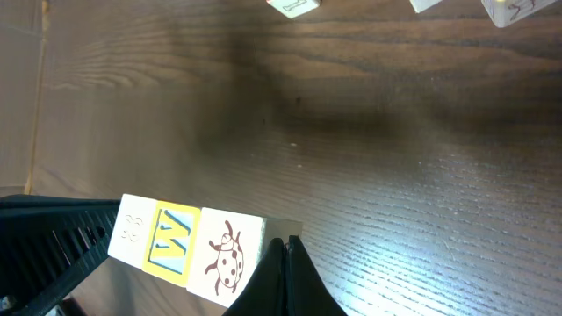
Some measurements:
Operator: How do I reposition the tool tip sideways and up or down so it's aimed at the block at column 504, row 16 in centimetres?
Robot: 10.9 centimeters to the right / 7.6 centimeters up
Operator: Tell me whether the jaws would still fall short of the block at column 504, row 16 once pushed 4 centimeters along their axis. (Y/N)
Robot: Y
